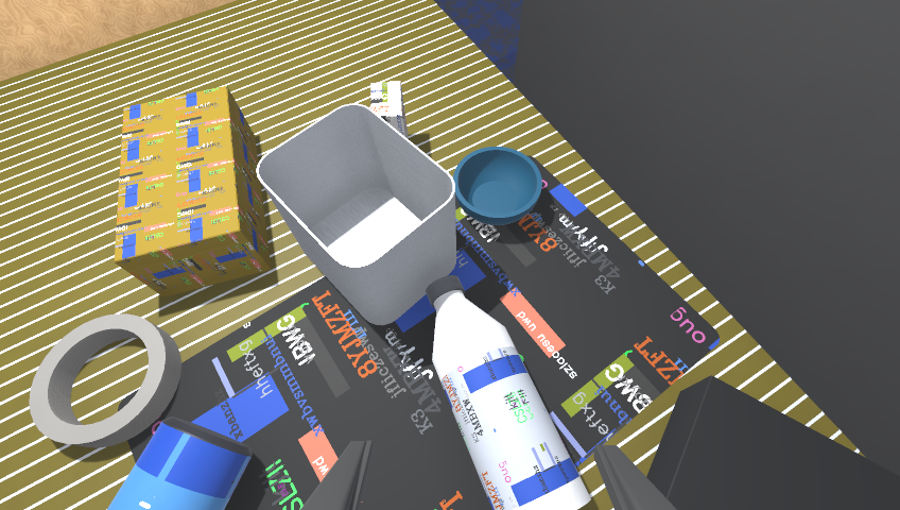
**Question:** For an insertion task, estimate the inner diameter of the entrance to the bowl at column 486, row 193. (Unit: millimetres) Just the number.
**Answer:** 74

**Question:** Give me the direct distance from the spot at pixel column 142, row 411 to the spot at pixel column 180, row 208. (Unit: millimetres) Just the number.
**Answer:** 161

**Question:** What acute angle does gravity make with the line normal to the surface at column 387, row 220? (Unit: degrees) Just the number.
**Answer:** 0

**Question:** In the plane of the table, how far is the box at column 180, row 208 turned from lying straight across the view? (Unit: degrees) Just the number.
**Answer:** 74

